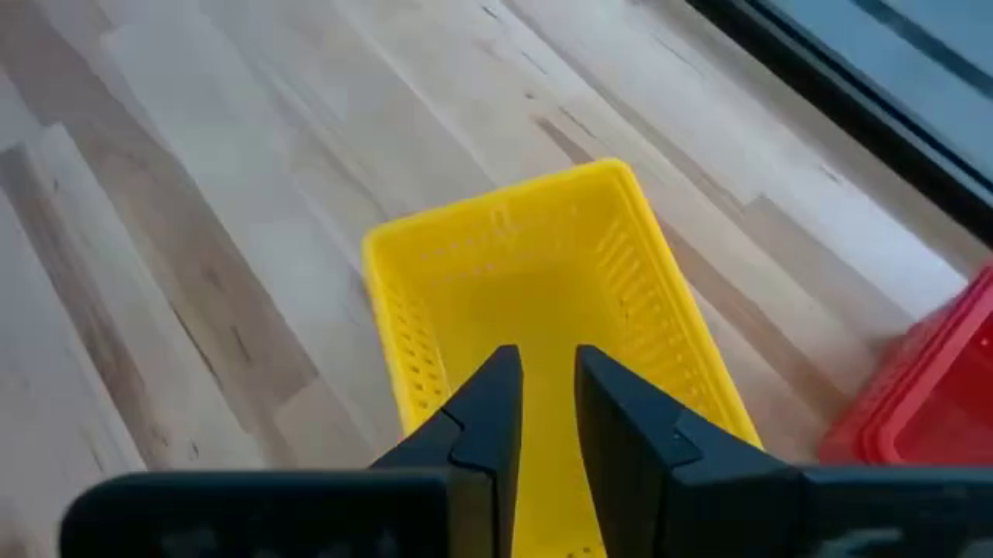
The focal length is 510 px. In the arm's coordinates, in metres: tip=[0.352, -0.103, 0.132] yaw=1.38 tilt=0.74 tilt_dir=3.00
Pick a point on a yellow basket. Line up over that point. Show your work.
Yellow basket: pixel (532, 268)
Going straight down, the gripper lands at: (538, 429)
Offset right in the picture ≈ -0.003 m
Offset up in the picture ≈ 0.077 m
Picture right, in the arm's axes = (cos(yaw), sin(yaw)) = (cos(1.38), sin(1.38)) = (0.190, 0.982)
Picture up, in the arm's axes = (-sin(yaw), cos(yaw)) = (-0.982, 0.190)
Move = offset right × picture right + offset up × picture up = -0.003 × (0.190, 0.982) + 0.077 × (-0.982, 0.190) = (-0.076, 0.012) m
Target = tip + move = (0.352, -0.103) + (-0.076, 0.012) = (0.276, -0.091) m
Distance to move = √((-0.076)² + 0.012²) = 0.077 m
Already lined up (within 0.02 m)? 0.077 ≥ 0.02, so no
